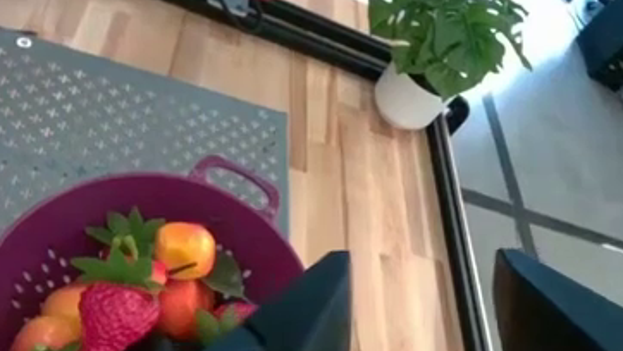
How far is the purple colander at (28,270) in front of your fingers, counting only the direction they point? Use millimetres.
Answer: 131 mm
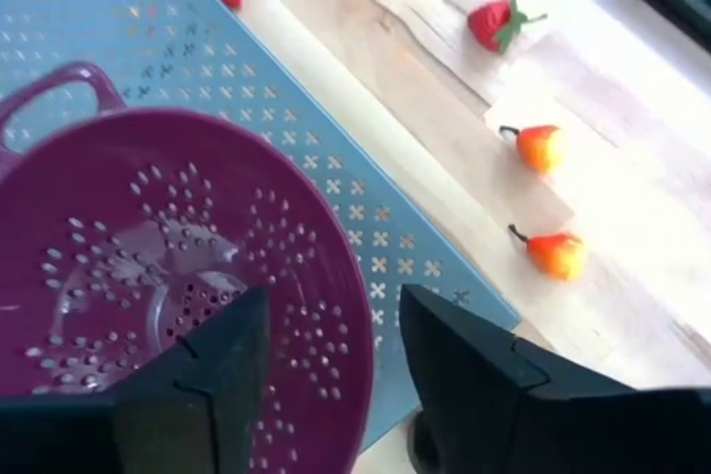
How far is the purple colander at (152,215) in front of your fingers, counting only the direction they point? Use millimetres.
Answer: 75 mm
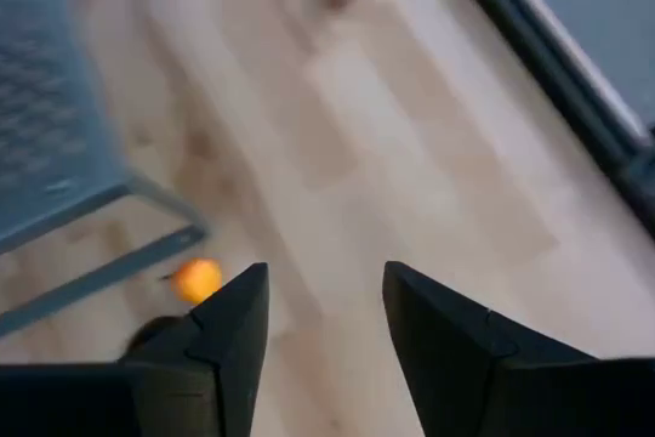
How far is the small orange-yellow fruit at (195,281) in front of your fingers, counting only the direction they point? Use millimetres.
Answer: 128 mm
